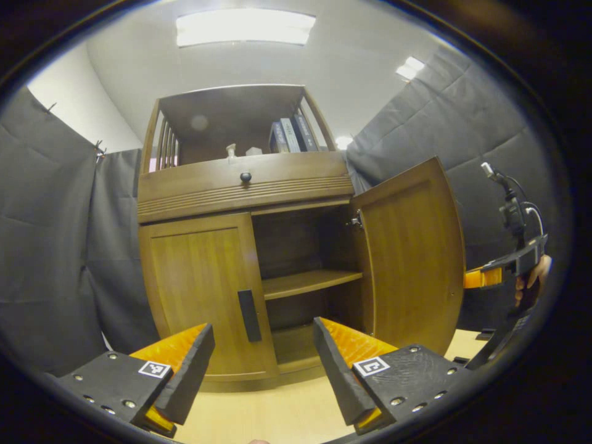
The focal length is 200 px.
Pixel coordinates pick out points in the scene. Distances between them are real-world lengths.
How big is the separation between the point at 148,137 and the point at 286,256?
2.426 ft

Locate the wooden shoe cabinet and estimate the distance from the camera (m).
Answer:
(242,185), 0.464 m

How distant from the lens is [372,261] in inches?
18.63

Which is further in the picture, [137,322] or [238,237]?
[137,322]

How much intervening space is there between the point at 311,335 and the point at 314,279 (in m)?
0.316

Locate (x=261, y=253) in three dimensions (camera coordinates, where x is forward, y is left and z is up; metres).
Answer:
(0.781, 0.136, -0.144)

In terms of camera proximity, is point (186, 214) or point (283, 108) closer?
point (186, 214)

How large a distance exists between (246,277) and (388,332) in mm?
406

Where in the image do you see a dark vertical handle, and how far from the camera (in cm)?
(248, 315), 40.3 cm

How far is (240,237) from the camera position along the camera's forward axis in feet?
1.424

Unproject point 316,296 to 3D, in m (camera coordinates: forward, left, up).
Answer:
(0.817, -0.100, -0.370)

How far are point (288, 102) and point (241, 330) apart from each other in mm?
986

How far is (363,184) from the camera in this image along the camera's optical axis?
4.477 feet

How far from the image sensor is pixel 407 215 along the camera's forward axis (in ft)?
1.184

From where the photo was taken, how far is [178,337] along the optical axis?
95mm

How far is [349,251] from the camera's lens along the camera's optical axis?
58.4 centimetres

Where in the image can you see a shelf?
(307,282)

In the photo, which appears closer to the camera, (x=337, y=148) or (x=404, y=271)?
(x=404, y=271)

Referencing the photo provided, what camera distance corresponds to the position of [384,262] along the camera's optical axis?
43.2 centimetres

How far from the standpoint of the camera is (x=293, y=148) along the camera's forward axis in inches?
27.90
